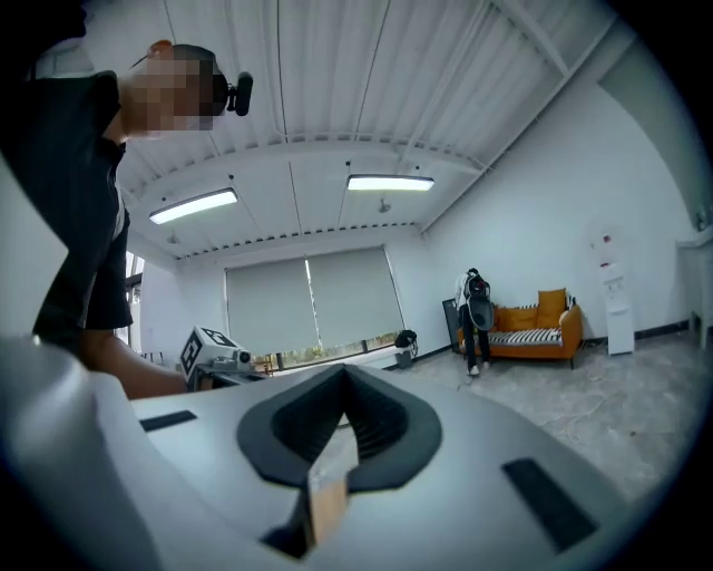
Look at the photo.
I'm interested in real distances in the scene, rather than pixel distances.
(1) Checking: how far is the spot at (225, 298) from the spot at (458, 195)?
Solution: Approximately 4.98 m.
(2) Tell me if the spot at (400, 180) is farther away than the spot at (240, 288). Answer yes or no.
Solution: No.
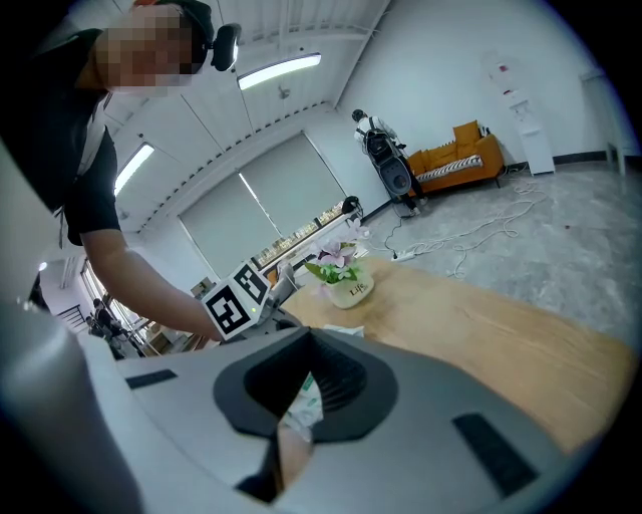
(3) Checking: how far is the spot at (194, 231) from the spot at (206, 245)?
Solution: Approximately 0.46 m.
